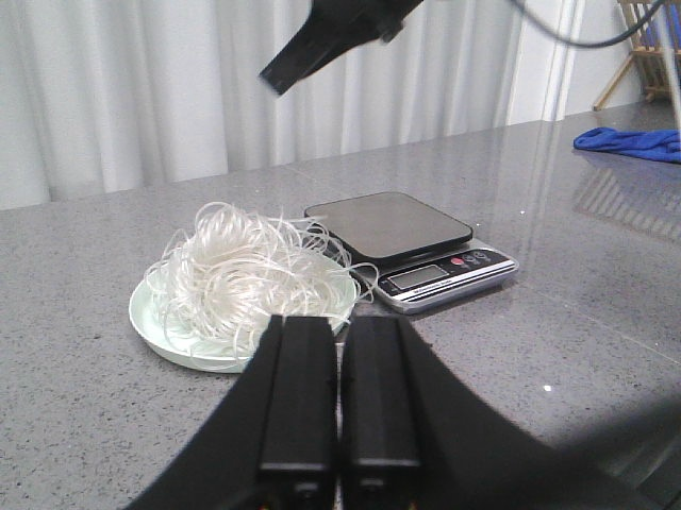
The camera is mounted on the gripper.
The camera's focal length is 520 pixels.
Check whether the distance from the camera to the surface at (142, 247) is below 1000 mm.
yes
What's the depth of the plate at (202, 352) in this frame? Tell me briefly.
Roughly 375 mm.
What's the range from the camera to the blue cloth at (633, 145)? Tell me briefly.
Roughly 948 mm from the viewpoint.
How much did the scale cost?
I can't tell its price from the photo.
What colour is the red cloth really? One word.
Blue
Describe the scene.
A speckled grey surface holds a pale dish heaped with thin, whitish strands, next to a flat digital device with a dark square top. Dark gripper parts reach in from the bottom edge, and a blurry dark object with a cable hangs above. White curtain-like folds and a bit of blue fabric are in the background.
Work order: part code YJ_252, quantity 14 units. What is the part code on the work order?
The part code is YJ_252.
